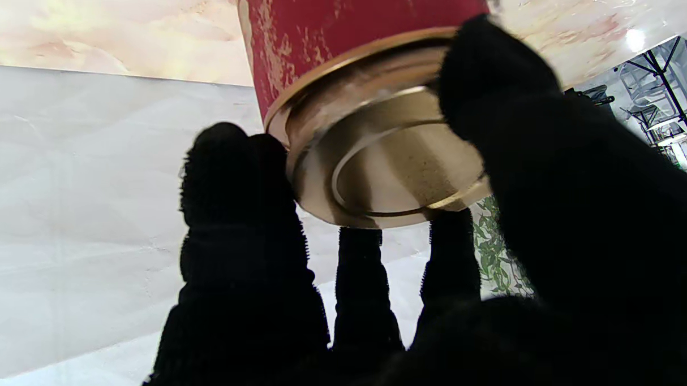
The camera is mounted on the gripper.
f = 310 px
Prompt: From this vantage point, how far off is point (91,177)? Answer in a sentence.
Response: The camera sees point (91,177) at a depth of 26.5 cm.

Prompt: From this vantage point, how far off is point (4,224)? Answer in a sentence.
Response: The camera sees point (4,224) at a depth of 22.1 cm.

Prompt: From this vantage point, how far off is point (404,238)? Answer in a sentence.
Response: The camera sees point (404,238) at a depth of 46.0 cm.

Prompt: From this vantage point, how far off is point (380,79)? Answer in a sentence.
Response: The camera sees point (380,79) at a depth of 9.5 cm.

